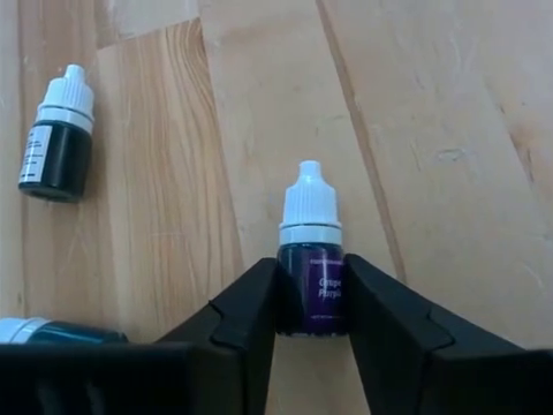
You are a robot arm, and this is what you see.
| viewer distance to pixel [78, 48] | 11.1 centimeters |
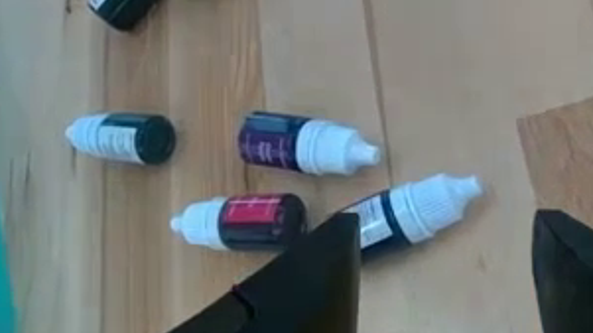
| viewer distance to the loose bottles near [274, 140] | 21.2 centimeters |
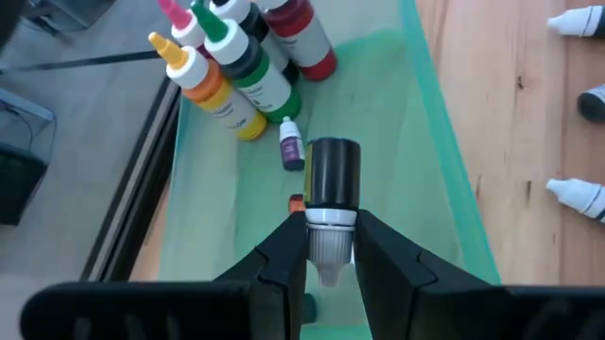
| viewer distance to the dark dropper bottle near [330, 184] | 9.6 centimeters |
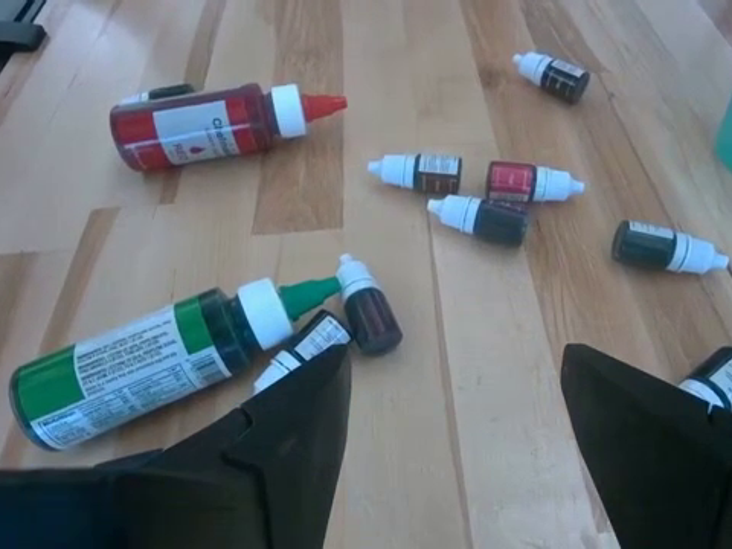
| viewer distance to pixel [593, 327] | 20.8 centimeters |
